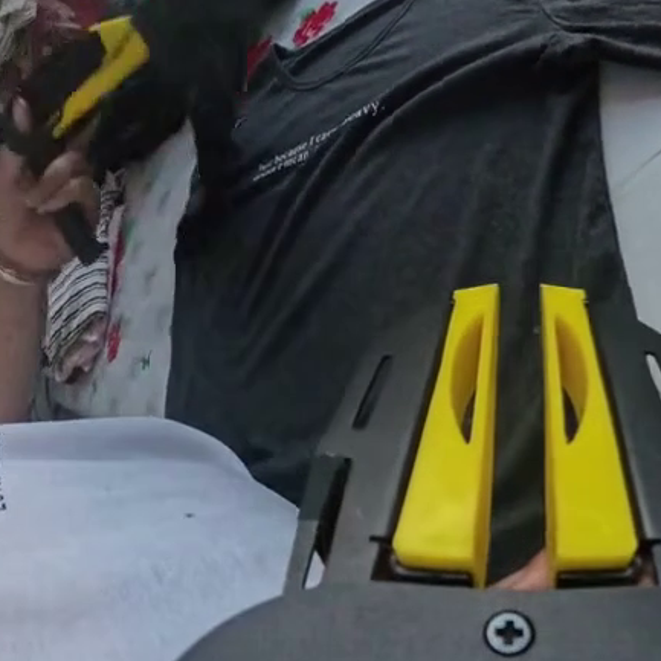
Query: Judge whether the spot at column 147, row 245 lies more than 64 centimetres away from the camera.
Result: yes
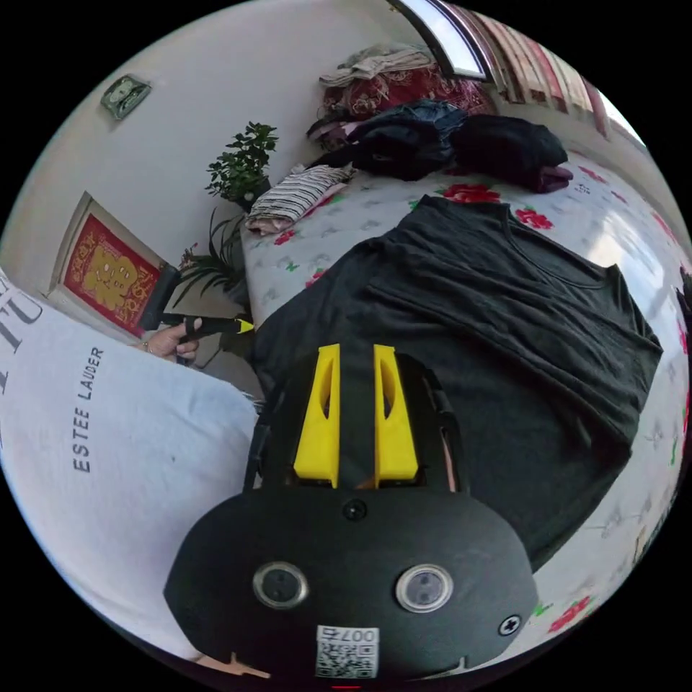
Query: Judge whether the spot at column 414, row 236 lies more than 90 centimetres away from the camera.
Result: no
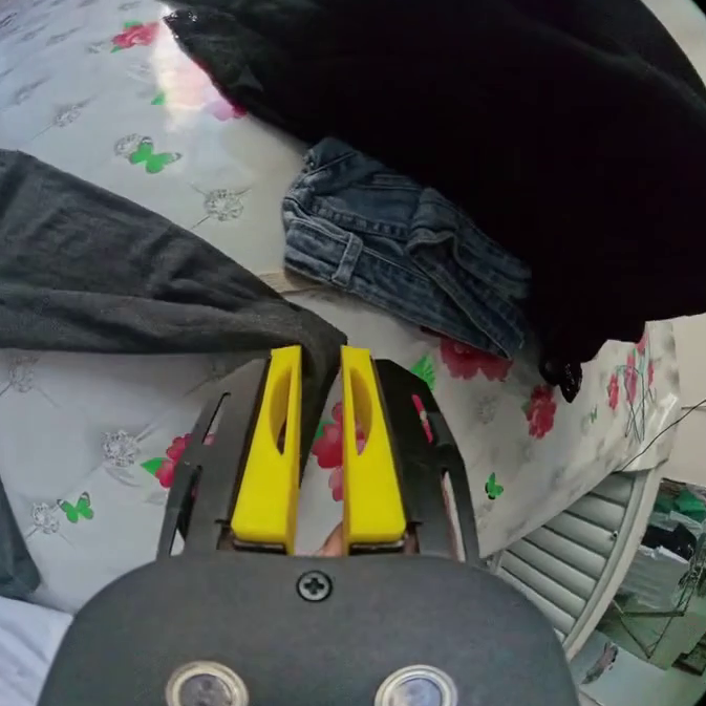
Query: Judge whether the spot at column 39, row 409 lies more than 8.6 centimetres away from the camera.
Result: yes
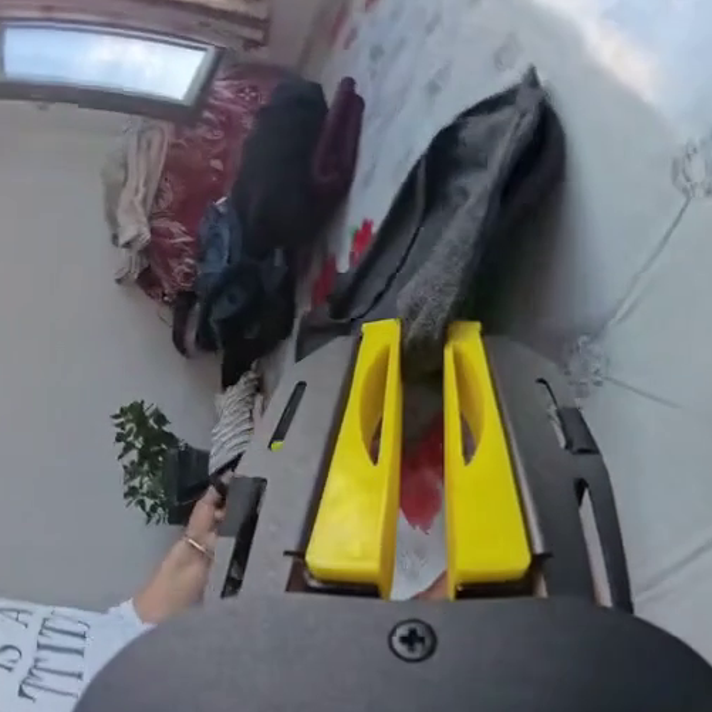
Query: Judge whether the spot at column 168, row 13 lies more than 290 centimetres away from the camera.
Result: no
